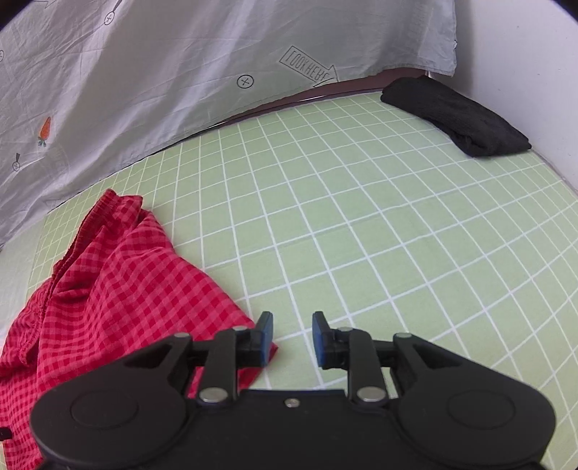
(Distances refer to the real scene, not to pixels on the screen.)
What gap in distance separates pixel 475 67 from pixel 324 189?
17.66 inches

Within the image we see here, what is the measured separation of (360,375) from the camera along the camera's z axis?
0.063 meters

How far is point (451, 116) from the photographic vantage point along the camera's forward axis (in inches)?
13.09

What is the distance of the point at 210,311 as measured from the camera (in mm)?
214

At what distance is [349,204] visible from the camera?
28.2 centimetres

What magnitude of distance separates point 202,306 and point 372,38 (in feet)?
1.752

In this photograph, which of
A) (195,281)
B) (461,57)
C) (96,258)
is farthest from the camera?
(461,57)

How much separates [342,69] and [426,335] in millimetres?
483

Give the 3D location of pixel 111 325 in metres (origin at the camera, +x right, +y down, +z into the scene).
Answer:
(-0.181, 0.074, 0.211)

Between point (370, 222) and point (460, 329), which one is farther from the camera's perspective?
point (370, 222)

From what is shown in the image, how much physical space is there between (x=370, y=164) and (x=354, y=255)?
0.145 meters

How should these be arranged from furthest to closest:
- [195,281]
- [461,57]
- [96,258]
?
1. [461,57]
2. [96,258]
3. [195,281]

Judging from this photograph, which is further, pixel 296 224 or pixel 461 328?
pixel 296 224

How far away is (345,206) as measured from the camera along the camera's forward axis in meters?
0.281

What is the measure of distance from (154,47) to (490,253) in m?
0.570

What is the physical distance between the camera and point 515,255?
8.18 inches

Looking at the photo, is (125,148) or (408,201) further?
(125,148)

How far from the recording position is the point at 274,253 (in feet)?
0.845

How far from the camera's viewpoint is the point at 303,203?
0.295m

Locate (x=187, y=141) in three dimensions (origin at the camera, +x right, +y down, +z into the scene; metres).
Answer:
(-0.207, -0.209, 0.458)

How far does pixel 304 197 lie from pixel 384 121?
0.229m

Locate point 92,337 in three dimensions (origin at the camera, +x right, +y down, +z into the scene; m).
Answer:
(-0.213, 0.092, 0.211)

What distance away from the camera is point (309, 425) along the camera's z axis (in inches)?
1.82
